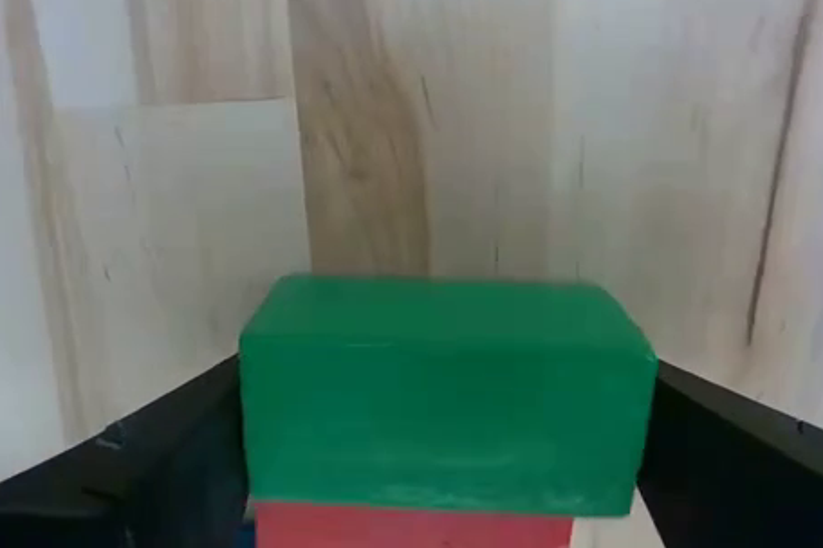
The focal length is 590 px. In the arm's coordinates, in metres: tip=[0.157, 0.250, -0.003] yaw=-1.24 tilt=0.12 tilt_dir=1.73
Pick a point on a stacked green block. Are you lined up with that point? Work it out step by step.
Stacked green block: pixel (446, 392)
Where the gripper would land: (452, 378)
Gap right in the picture: about -0.001 m
Gap up in the picture: about 0.010 m, ignoring height (the point only appears below the landing spot because of the viewpoint)
Picture right, in the arm's axes = (cos(yaw), sin(yaw)) = (cos(-1.24), sin(-1.24)) = (0.325, -0.946)
Picture up, in the arm's axes = (-sin(yaw), cos(yaw)) = (0.946, 0.325)
Move = gap right * picture right + gap up * picture up = -0.001 * (0.325, -0.946) + 0.010 * (0.946, 0.325) = (0.009, 0.004) m
New position = tip + move = (0.157, 0.250) + (0.009, 0.004) = (0.166, 0.254) m
Length of the move = sqrt(0.009^2 + 0.004^2) = 0.010 m
Lined up (within 0.02 m)? 0.010 < 0.02, so yes
